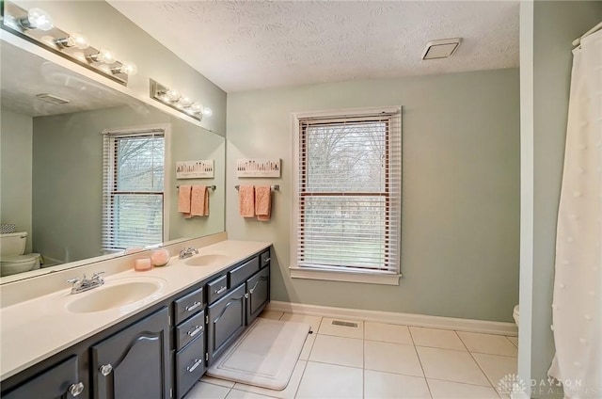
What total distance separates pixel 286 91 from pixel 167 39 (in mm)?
1145

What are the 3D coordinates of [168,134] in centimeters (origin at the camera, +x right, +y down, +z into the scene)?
(-111, -55, 204)

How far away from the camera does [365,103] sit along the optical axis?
2441 millimetres

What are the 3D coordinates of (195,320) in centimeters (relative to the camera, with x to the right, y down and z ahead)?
(-65, 75, 151)

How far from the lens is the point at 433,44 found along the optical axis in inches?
72.7

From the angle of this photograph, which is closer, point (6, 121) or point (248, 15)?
point (6, 121)

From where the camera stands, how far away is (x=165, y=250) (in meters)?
1.84

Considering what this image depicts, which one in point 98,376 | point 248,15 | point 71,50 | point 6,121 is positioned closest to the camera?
point 98,376

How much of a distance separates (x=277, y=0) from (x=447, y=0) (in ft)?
3.40

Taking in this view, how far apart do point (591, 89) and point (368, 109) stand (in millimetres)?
1463

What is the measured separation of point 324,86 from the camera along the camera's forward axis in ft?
8.29

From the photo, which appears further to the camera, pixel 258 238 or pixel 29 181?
pixel 258 238

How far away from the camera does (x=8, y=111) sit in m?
1.15

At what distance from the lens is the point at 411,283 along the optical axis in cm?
238

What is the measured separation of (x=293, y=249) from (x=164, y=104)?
70.1 inches

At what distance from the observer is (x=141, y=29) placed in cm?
175

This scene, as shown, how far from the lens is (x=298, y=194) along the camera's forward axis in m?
2.57

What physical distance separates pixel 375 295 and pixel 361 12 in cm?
237

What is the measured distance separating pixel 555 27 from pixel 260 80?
85.4 inches

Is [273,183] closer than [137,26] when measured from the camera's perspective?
No

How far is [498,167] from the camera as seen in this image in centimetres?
220

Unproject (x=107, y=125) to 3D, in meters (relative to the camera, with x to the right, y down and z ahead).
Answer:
(-1.26, -0.48, 1.58)

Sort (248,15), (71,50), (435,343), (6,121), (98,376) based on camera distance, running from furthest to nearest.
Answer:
(435,343) → (248,15) → (71,50) → (6,121) → (98,376)
